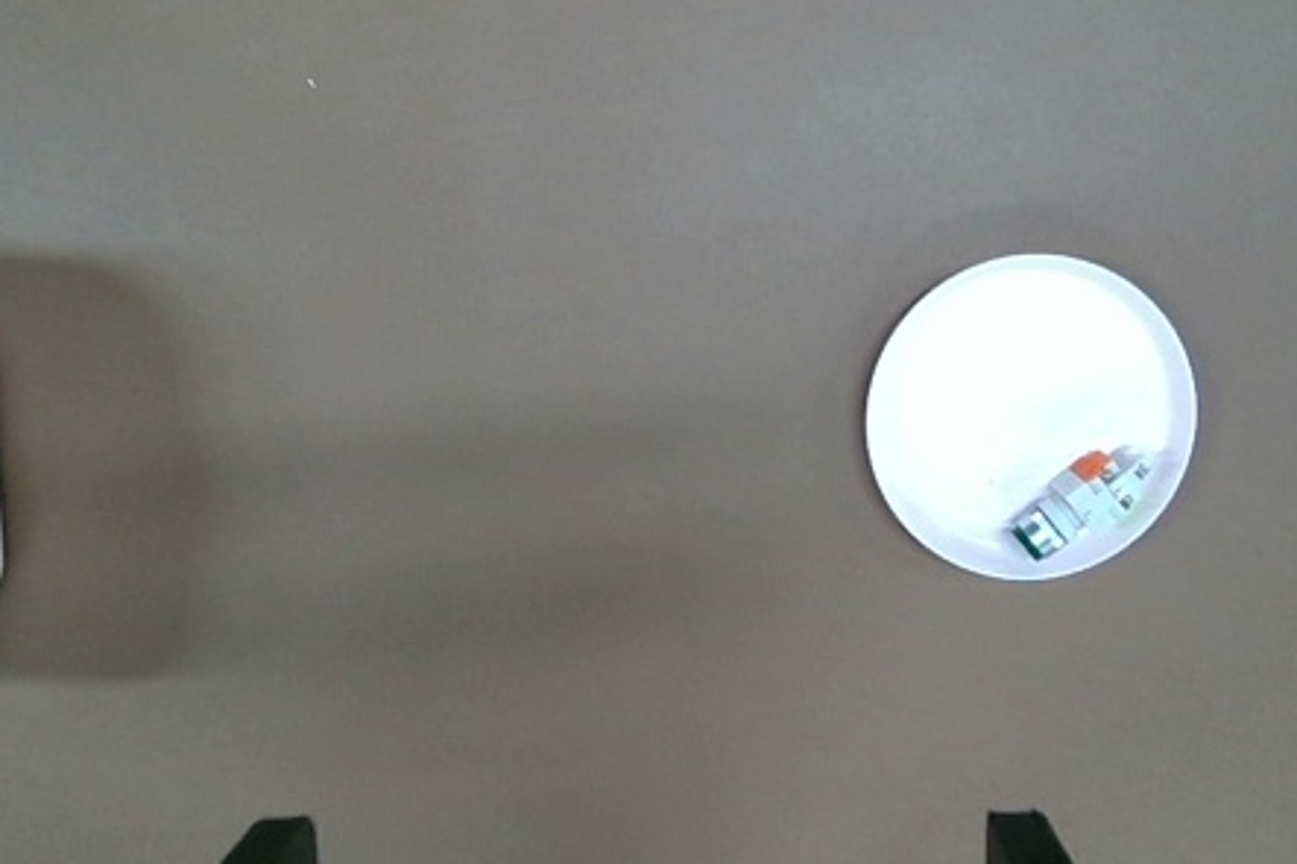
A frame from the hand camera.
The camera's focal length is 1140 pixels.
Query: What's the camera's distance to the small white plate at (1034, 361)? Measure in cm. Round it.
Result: The z-distance from the camera to the small white plate at (1034, 361) is 64 cm.
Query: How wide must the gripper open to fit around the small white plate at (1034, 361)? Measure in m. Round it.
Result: In reality, the small white plate at (1034, 361) is 0.18 m wide.
